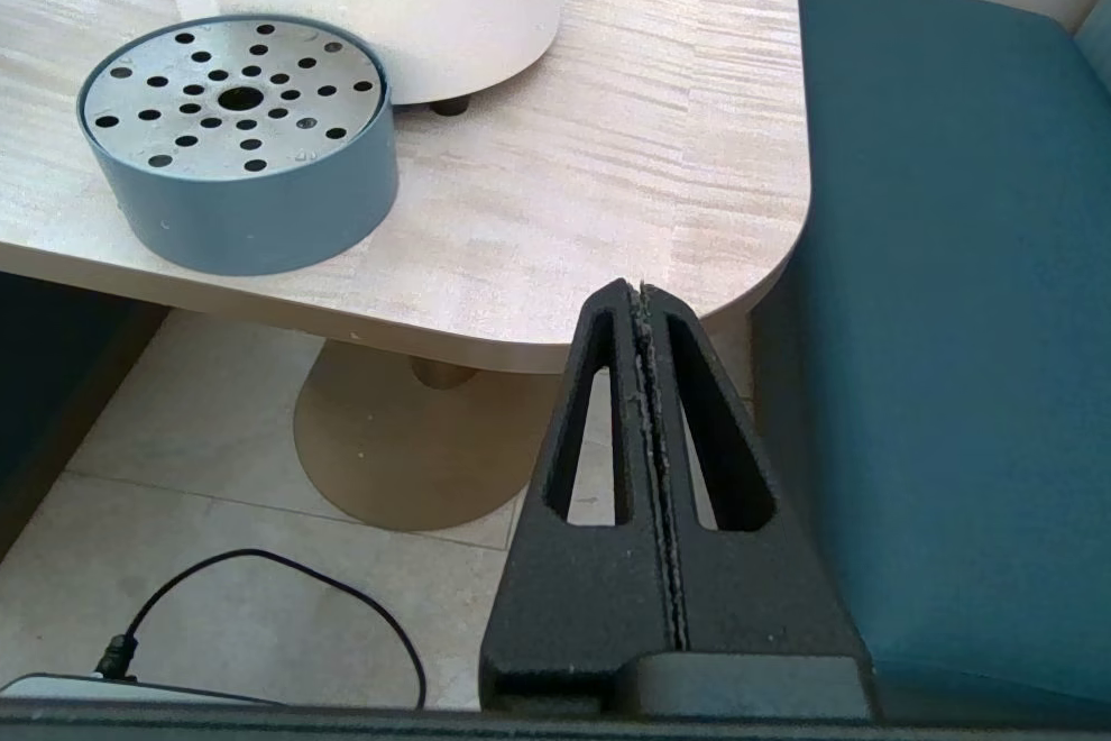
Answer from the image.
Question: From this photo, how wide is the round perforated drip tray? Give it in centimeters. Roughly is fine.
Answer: roughly 11 centimetres

